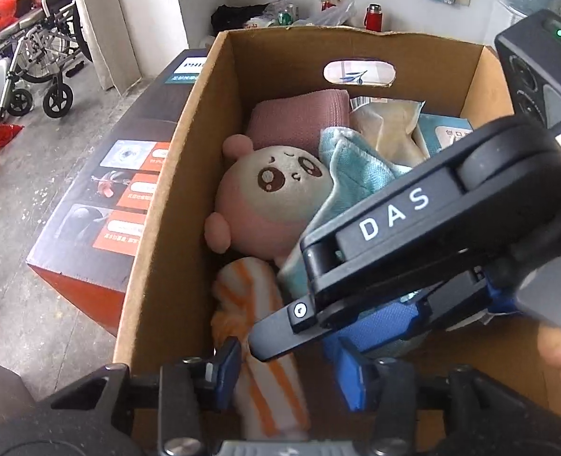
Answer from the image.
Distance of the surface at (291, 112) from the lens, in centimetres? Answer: About 34.9 centimetres
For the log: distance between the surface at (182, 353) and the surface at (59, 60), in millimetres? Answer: About 1844 millimetres
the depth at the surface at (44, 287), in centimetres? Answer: About 86.1 centimetres
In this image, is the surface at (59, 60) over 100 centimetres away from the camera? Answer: Yep
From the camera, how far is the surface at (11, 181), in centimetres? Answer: About 116.4 centimetres
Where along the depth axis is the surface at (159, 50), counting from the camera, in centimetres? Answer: About 137.1 centimetres
